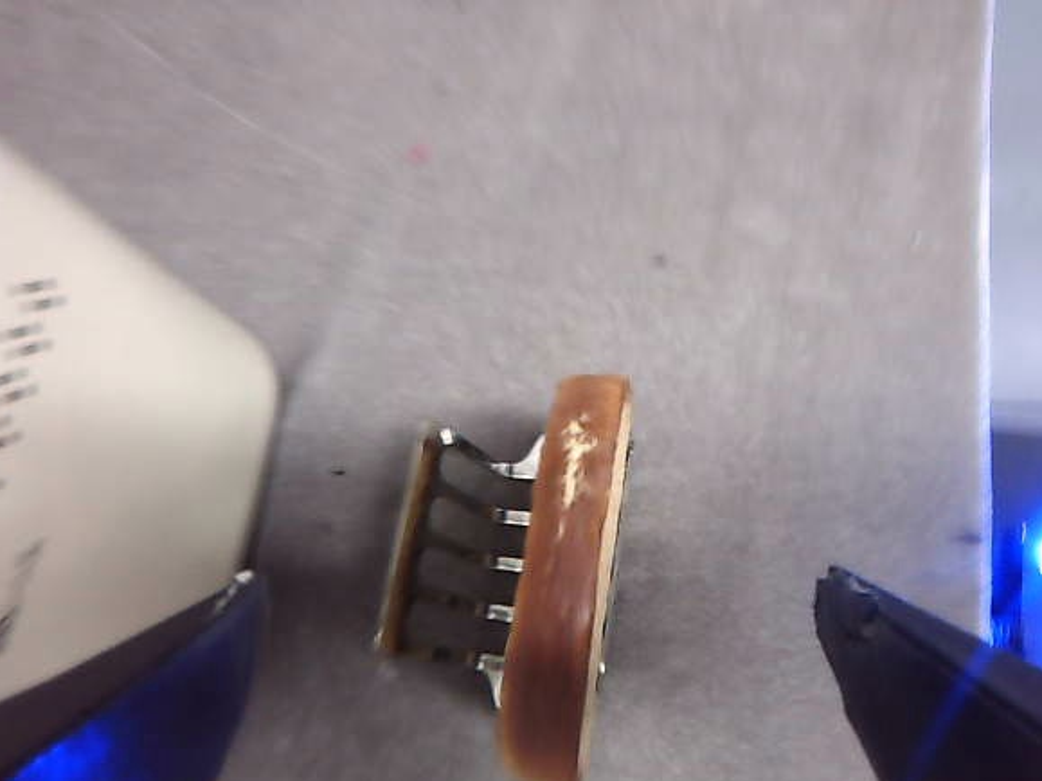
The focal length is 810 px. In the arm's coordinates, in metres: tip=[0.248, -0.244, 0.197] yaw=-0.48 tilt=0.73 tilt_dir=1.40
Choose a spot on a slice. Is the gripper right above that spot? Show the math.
Slice: pixel (567, 578)
Spot straight below the gripper: (681, 662)
Error right in the picture ≈ -0.009 m
Error up in the picture ≈ 0.011 m
Picture right, in the arm's axes = (cos(yaw), sin(yaw)) = (cos(-0.48), sin(-0.48)) = (0.887, -0.462)
Picture up, in the arm's axes = (-sin(yaw), cos(yaw)) = (0.462, 0.887)
Move = error right × picture right + error up × picture up = -0.009 × (0.887, -0.462) + 0.011 × (0.462, 0.887) = (-0.003, 0.014) m
Target = tip + move = (0.248, -0.244) + (-0.003, 0.014) = (0.245, -0.230) m
Length of the move = √((-0.003)² + 0.014²) = 0.014 m
Lined up (within 0.02 m)? 0.014 < 0.02, so yes
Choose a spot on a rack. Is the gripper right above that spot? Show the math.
Rack: pixel (445, 558)
Spot straight below the gripper: (681, 662)
Error right in the picture ≈ -0.092 m
Error up in the picture ≈ 0.042 m
Picture right, in the arm's axes = (cos(yaw), sin(yaw)) = (cos(-0.48), sin(-0.48)) = (0.887, -0.462)
Picture up, in the arm's axes = (-sin(yaw), cos(yaw)) = (0.462, 0.887)
Move = error right × picture right + error up × picture up = -0.092 × (0.887, -0.462) + 0.042 × (0.462, 0.887) = (-0.062, 0.080) m
Target = tip + move = (0.248, -0.244) + (-0.062, 0.080) = (0.186, -0.164) m
Length of the move = √((-0.062)² + 0.080²) = 0.101 m
Lined up (within 0.02 m)? 0.101 ≥ 0.02, so no
